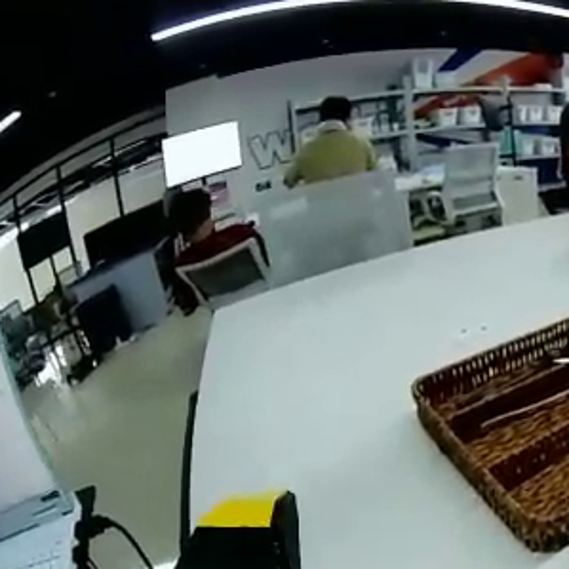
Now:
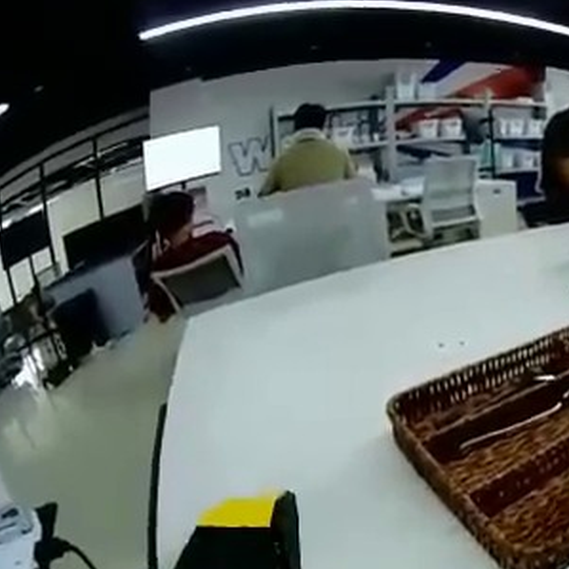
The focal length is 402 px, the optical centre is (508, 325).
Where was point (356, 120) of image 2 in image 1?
[375, 111]
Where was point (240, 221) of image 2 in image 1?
[263, 214]
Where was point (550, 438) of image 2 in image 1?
[567, 417]
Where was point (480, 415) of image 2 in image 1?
[500, 395]
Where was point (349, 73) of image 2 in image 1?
[364, 64]
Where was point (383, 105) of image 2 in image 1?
[401, 95]
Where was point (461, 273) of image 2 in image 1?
[482, 260]
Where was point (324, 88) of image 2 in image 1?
[340, 80]
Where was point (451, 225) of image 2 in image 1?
[473, 212]
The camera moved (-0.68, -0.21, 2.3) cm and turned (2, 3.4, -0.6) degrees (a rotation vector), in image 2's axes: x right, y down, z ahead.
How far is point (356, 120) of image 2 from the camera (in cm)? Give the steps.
Match in image 1: (375, 111)
Lens distortion: too large to triangulate
Estimated depth ≈ 486.8 cm
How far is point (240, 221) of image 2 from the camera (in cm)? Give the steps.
Match in image 1: (263, 214)
Lens distortion: too large to triangulate
Estimated depth ≈ 94.1 cm
